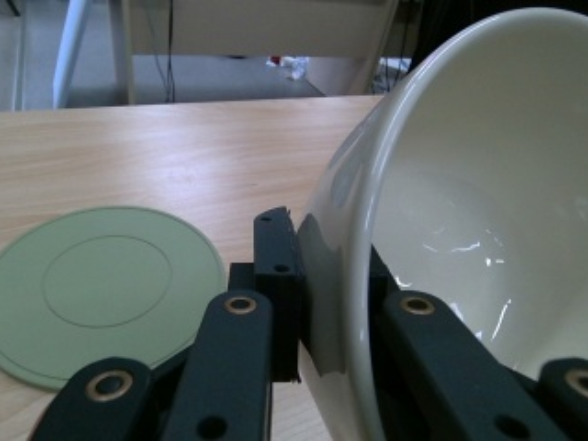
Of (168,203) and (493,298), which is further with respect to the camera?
(168,203)

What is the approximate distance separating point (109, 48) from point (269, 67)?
0.915 m

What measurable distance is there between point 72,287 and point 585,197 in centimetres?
28.0

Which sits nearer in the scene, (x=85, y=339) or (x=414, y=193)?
(x=414, y=193)

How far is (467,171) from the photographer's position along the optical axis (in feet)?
0.539

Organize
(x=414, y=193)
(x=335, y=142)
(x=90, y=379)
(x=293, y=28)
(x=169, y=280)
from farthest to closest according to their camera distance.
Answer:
(x=293, y=28)
(x=335, y=142)
(x=169, y=280)
(x=414, y=193)
(x=90, y=379)

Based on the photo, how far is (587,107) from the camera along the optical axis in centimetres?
13.7

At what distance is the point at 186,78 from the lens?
2.058 m

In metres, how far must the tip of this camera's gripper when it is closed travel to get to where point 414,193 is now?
0.065

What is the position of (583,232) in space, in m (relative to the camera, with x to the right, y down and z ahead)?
(0.113, 0.005, 0.163)

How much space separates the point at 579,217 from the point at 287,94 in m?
2.108

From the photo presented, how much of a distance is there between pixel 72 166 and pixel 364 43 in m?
1.645

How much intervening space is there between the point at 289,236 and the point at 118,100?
6.115ft

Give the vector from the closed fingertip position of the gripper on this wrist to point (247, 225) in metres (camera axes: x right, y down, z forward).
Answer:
(-0.043, -0.004, 0.231)

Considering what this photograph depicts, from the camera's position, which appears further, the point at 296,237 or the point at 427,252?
the point at 427,252

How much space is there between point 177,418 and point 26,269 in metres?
0.267

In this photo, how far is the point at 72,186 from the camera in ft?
1.108

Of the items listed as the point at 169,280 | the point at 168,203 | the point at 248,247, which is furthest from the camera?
the point at 168,203

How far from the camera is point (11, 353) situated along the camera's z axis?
213 millimetres

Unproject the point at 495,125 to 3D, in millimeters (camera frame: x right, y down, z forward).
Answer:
(73, -34, 149)

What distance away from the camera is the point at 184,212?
0.342 meters

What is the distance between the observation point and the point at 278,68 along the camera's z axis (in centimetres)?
242.7

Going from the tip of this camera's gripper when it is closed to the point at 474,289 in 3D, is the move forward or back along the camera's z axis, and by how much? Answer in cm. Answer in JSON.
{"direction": "forward", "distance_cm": 5.2}

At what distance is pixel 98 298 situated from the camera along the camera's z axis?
9.91 inches

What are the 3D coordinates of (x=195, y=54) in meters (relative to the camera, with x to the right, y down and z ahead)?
(-0.385, -0.650, 1.532)

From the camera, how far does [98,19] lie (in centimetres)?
237.0

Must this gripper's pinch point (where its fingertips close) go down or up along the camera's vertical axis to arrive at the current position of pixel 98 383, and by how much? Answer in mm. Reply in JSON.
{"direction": "down", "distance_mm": 16}
